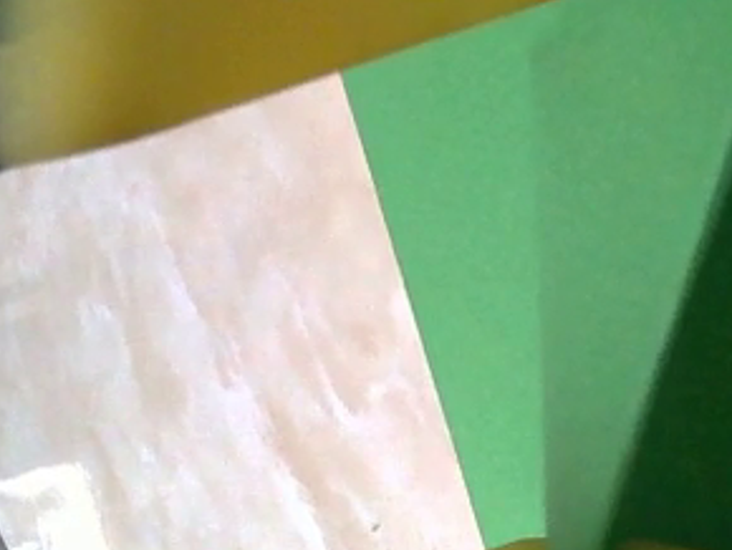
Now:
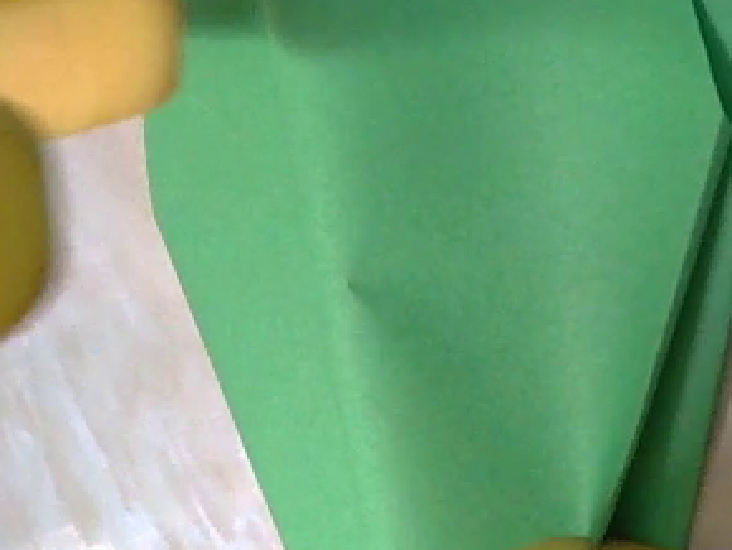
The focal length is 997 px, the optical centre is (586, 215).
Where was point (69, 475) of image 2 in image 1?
[153, 352]
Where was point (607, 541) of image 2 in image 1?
on the gripper
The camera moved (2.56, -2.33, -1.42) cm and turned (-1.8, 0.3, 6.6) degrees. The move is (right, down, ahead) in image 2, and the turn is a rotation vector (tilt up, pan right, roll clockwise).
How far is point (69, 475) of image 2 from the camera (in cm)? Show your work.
In image 1: (153, 352)
Lens distortion: small
Without the rotation = (153, 352) rotated by (1.8, -0.3, -6.6) degrees = (166, 370)
Shift in y = 370 - 475 = -105 px
Pixels from centre = 370 - 215 = 155 px
Depth = (focal length * move down - pixels from centre * move ahead) / shift = (997 * (-2.33) - 155 * (-1.42)) / (-105) = (-2323.01 - (-220.1)) / (-105) = -2102.91 / (-105) = 20.0 cm
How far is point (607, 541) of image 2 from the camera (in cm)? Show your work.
In image 1: it moves with the camera, so can't triangulate
Estimated depth ~ 8.8 cm
